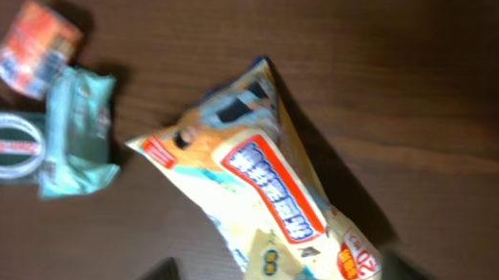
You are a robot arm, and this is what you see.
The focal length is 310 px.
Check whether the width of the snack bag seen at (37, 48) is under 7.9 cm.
Yes.
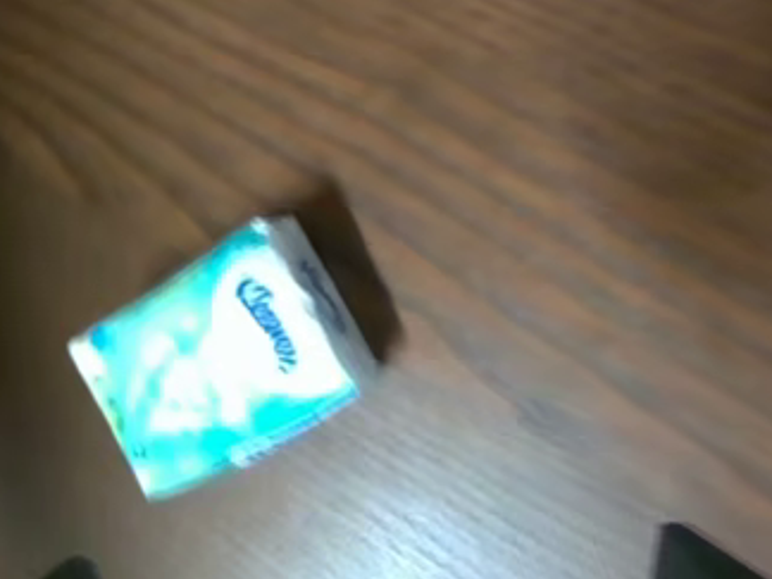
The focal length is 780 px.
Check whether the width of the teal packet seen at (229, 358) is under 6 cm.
No.
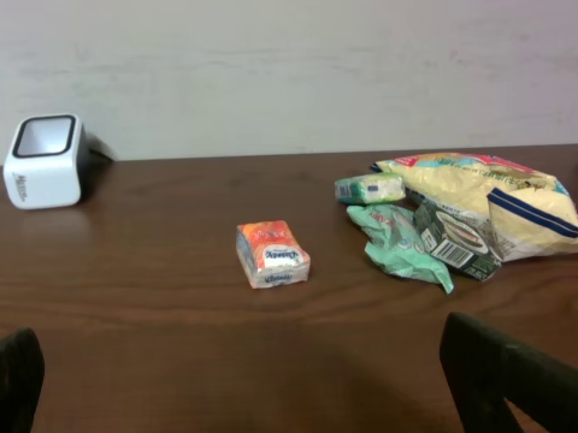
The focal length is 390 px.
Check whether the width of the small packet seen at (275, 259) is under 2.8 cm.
No.
